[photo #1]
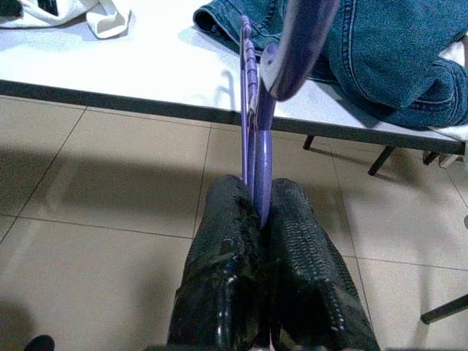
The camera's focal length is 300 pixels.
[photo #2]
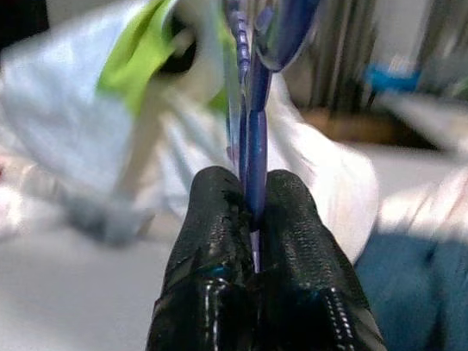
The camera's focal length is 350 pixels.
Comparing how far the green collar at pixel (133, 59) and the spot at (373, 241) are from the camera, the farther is the spot at (373, 241).
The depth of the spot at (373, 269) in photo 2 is 11.3 in.
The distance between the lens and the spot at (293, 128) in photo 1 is 10.5 in.
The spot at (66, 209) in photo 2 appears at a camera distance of 16.2 in.
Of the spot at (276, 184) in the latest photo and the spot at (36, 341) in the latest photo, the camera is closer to the spot at (276, 184) in the latest photo.
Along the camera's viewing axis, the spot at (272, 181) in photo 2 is 3.4 in out.
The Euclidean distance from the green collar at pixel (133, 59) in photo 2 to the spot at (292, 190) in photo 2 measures 9.7 in.
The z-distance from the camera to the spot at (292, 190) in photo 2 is 3.2 in.
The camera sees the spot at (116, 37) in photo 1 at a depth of 12.2 in.
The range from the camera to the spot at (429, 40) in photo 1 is 8.7 in.
